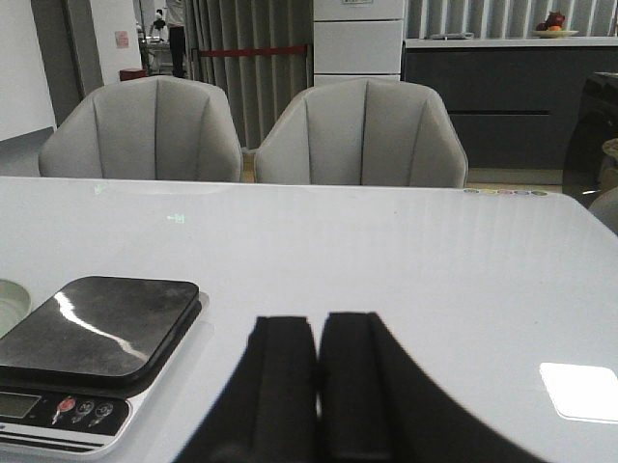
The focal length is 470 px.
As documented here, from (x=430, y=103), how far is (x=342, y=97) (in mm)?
210

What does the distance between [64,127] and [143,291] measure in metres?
0.857

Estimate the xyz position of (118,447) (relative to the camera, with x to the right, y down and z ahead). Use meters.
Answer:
(-0.131, 0.159, 0.336)

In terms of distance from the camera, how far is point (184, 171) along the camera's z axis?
119.5 centimetres

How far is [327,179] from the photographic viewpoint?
116.3cm

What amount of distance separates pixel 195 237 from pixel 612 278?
52.6 centimetres

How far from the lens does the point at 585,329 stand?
45.9 centimetres

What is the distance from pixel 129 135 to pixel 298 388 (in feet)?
4.039

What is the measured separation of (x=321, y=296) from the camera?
1.713 ft

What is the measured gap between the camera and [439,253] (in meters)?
0.618

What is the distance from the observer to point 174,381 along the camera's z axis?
1.306ft

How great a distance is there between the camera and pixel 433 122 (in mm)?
1053

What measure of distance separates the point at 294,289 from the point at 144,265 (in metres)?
0.201

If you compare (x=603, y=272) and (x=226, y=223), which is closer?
(x=603, y=272)

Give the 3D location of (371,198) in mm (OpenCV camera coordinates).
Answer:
(112, -38, 814)

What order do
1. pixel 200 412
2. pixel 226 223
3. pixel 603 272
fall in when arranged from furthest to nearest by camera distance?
pixel 226 223, pixel 603 272, pixel 200 412

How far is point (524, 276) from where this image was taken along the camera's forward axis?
21.93 inches

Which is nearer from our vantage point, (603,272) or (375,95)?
(603,272)

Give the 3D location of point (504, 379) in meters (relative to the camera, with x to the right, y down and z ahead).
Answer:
(0.165, 0.132, 0.397)

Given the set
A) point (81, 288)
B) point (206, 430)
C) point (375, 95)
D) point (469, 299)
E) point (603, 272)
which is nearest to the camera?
point (206, 430)

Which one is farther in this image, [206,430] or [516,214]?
[516,214]

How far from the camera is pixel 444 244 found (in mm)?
639

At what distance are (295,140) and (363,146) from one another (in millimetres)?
166
